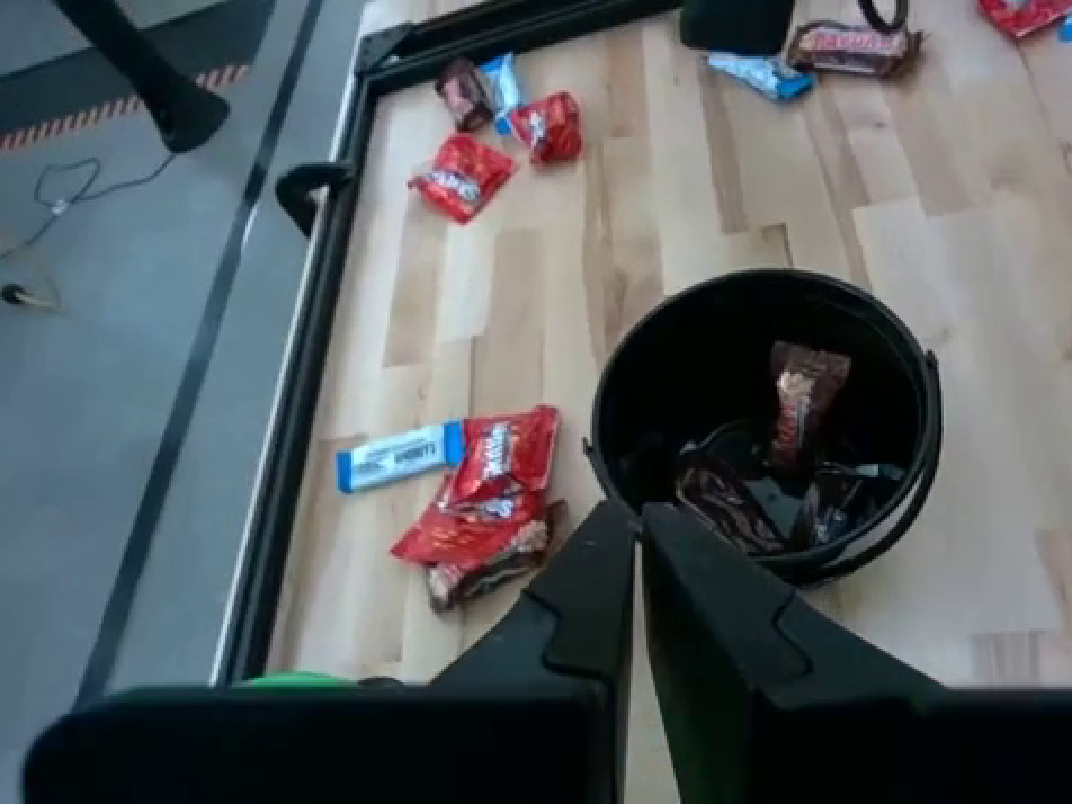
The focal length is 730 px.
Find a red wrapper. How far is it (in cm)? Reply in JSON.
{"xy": [471, 170], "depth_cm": 62.2}
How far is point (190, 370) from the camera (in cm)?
194.5
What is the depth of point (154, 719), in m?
0.04
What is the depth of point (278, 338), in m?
1.89
